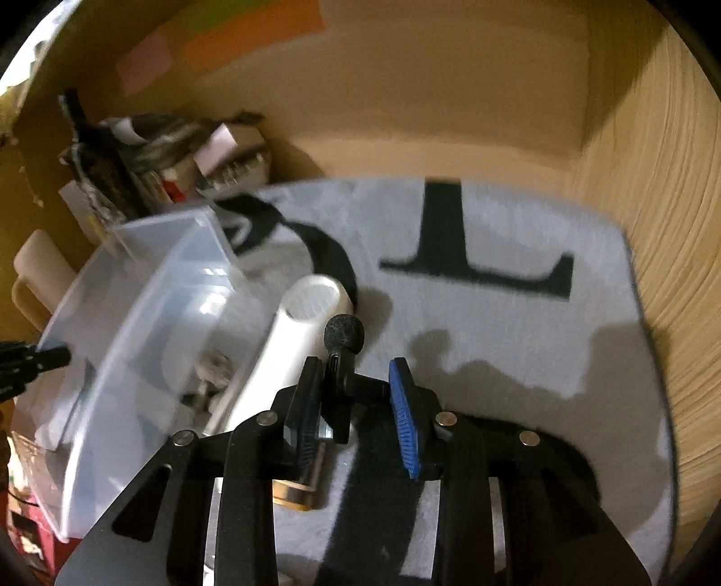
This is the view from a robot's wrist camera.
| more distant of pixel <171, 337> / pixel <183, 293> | Pixel <183, 293> |
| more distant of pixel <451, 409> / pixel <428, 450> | Pixel <451, 409> |
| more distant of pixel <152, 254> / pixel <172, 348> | Pixel <152, 254> |
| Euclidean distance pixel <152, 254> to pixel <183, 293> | 5.9 centimeters |
